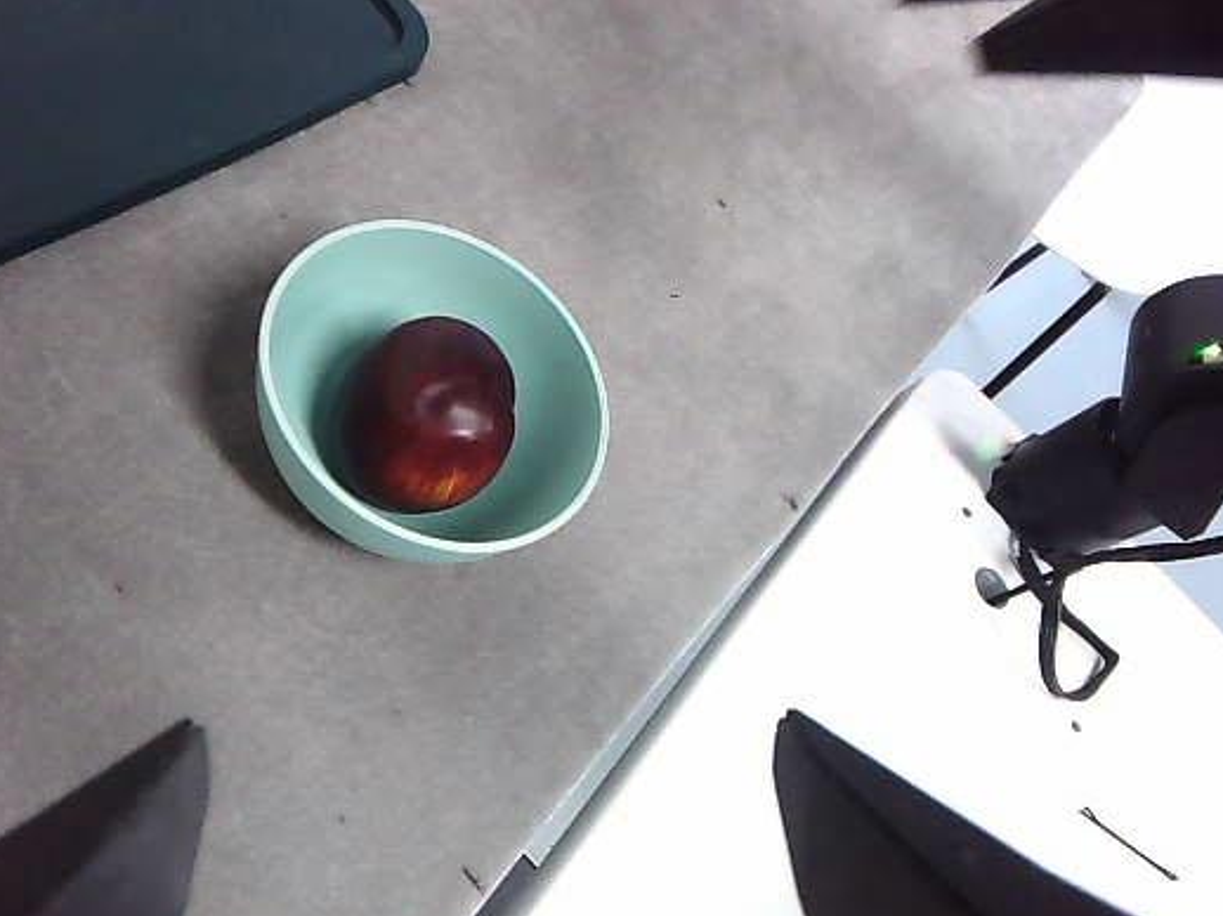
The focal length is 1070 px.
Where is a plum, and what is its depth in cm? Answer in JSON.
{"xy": [428, 414], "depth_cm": 33.9}
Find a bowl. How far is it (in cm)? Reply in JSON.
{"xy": [305, 310], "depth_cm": 36.1}
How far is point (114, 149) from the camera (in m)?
0.38
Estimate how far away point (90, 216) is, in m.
0.37
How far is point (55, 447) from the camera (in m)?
0.34
